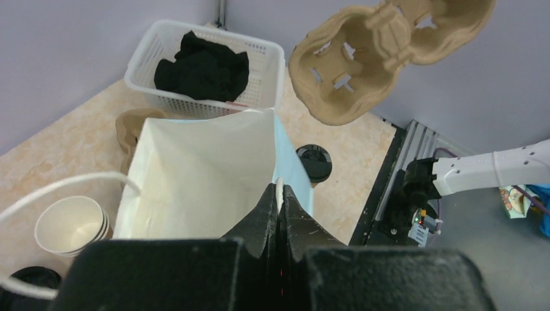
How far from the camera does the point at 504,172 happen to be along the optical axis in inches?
18.88

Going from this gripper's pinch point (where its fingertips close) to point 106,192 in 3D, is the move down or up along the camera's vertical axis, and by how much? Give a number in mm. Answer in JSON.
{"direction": "down", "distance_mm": 57}

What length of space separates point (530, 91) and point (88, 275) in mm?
911

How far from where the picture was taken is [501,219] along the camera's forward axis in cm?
73.8

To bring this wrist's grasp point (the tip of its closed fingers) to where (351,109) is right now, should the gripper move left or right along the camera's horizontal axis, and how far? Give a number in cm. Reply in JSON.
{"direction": "right", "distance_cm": 7.7}

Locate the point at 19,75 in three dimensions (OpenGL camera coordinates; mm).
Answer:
(-491, 151, -523)

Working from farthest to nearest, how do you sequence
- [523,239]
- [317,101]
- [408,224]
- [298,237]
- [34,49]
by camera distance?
[523,239] → [408,224] → [34,49] → [317,101] → [298,237]

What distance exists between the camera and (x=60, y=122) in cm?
63.0

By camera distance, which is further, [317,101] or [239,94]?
[239,94]

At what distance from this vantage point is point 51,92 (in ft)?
1.951

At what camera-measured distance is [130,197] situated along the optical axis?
0.752 feet

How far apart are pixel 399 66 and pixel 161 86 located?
0.560 m

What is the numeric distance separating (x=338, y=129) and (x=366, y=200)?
0.723ft

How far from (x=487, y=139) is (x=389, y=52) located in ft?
2.394

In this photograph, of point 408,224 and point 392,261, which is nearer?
point 392,261

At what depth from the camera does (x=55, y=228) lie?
1.434ft

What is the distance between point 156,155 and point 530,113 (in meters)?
0.878

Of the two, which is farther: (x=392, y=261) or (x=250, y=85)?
(x=250, y=85)

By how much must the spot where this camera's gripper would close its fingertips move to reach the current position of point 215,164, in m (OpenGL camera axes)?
(-0.061, 0.011, -0.115)

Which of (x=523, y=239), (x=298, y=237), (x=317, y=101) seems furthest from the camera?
(x=523, y=239)

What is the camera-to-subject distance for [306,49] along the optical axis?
10.35 inches

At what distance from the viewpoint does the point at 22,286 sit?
17.08 inches

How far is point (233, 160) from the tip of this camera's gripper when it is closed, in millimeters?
114

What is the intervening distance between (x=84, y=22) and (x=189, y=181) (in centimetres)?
54.4

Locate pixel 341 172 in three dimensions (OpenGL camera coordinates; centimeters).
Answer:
(15.9, -4.2, -72.0)

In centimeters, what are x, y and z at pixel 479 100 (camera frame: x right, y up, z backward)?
(53.7, 14.7, -74.4)

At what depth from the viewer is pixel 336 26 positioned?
254mm
